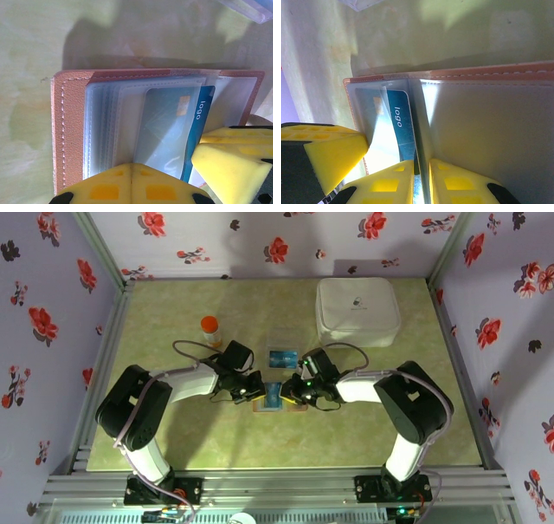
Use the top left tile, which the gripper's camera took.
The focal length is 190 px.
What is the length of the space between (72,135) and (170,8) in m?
0.073

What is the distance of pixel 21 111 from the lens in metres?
0.068

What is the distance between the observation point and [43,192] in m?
0.085

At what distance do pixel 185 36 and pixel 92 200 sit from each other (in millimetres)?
89

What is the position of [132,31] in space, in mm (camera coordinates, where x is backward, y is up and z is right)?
(-83, 31, -2)

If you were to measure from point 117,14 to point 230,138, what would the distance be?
105mm

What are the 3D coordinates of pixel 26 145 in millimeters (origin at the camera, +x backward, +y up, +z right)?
(-73, -17, -43)

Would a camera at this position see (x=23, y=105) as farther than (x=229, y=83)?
No

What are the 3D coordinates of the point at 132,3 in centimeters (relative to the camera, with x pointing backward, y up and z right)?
(-7.9, 4.1, -0.2)

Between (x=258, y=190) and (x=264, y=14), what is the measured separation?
11.4 cm

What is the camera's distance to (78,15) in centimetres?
6.9

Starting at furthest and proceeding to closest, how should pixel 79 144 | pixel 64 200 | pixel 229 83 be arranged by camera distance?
pixel 229 83
pixel 79 144
pixel 64 200

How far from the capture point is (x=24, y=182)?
78 millimetres

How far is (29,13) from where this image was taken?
0.060 meters

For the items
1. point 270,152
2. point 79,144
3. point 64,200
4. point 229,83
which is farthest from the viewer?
point 229,83

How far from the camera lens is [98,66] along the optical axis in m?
0.080

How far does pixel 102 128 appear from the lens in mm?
79

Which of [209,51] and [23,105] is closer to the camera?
[23,105]

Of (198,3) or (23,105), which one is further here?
(198,3)

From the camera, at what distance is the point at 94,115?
75 mm

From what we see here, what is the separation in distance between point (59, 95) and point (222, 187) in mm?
99

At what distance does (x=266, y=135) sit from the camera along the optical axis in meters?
0.131
